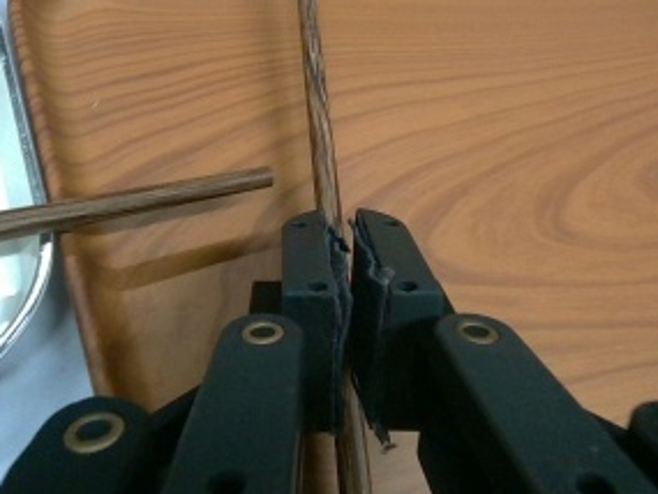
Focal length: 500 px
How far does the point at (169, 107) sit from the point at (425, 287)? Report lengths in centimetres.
Roughly 9.0cm.
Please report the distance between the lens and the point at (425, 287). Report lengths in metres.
Roughly 0.080m.
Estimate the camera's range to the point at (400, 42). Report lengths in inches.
Roughly 6.7in.
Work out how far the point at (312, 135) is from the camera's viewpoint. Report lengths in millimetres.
Roughly 133mm.
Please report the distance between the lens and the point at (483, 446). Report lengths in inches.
Roughly 2.3in.
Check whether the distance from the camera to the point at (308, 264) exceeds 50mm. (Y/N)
Y.
